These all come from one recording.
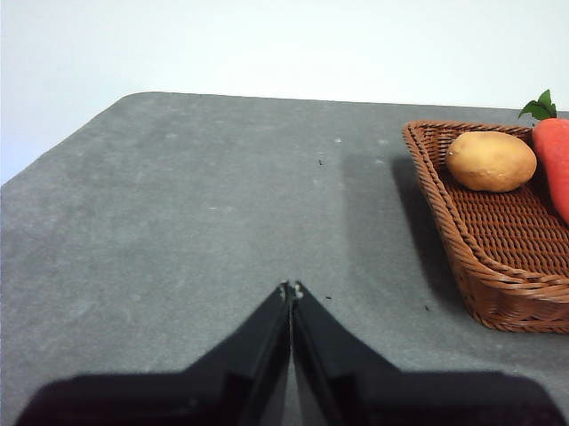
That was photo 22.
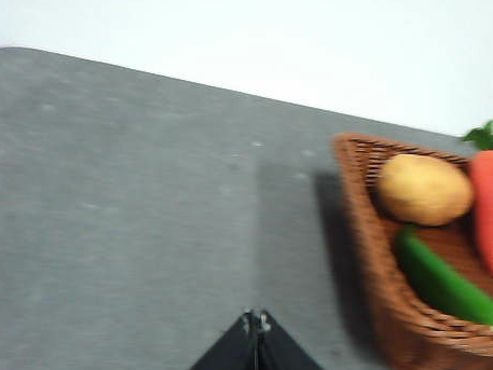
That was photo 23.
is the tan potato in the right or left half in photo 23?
Right
